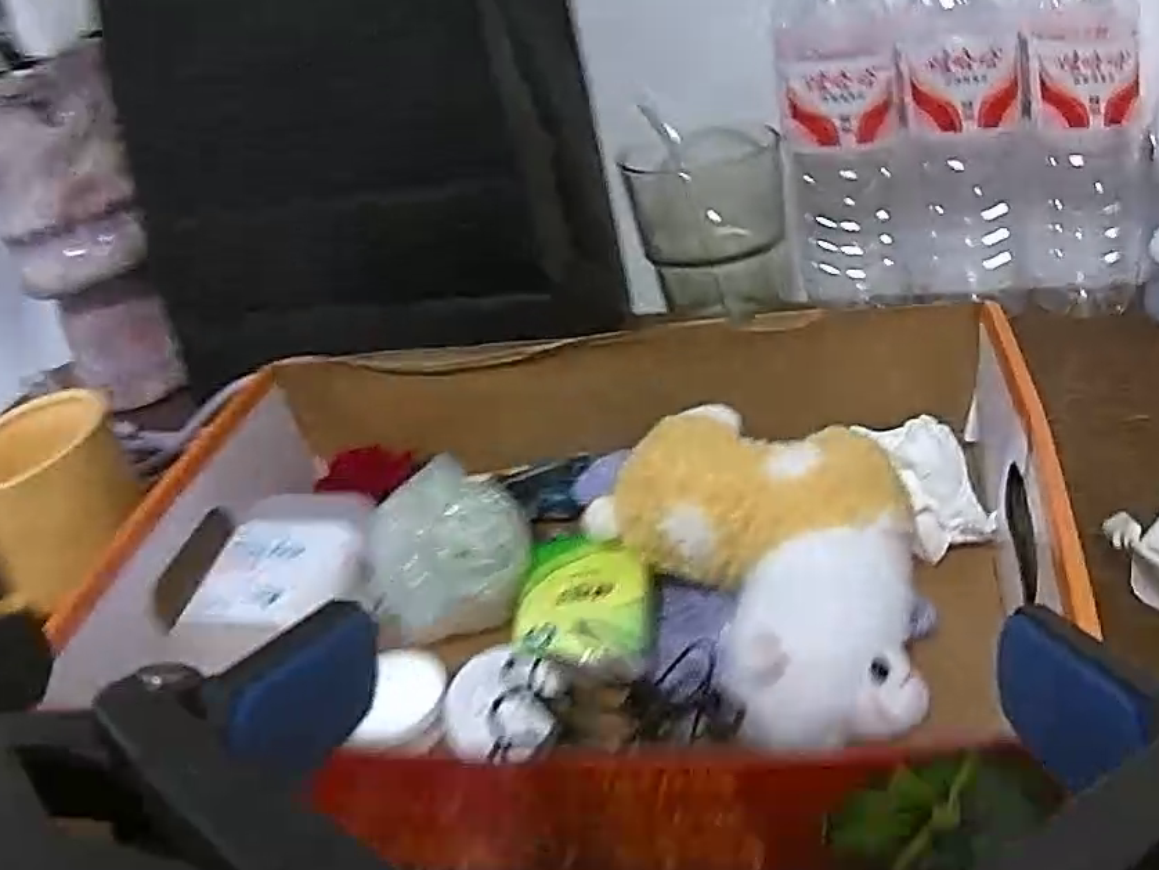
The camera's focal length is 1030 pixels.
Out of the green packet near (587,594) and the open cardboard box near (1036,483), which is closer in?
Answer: The open cardboard box.
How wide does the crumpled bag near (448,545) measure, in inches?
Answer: 2.4 inches.
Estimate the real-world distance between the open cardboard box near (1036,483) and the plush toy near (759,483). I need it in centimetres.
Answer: 9.0 centimetres.
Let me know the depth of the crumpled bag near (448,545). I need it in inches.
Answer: 14.1 inches.
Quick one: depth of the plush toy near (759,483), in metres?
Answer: 0.338 metres.
